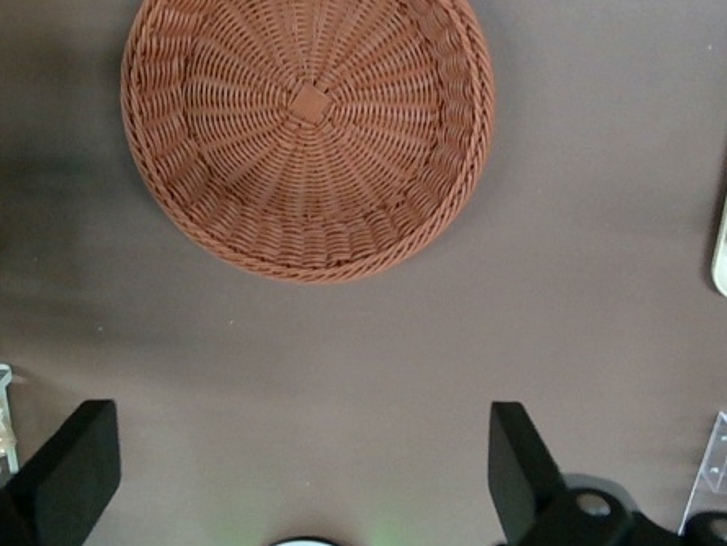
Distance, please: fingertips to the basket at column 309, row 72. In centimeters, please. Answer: About 39.3 centimetres.
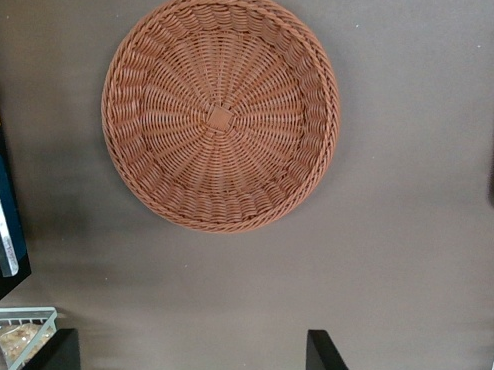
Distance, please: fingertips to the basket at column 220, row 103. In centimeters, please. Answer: About 39.0 centimetres.
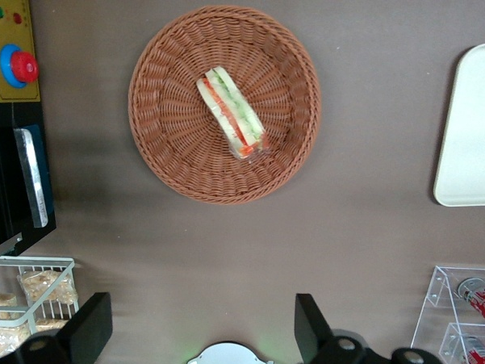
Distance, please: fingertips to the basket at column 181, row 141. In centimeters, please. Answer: About 40.5 centimetres.
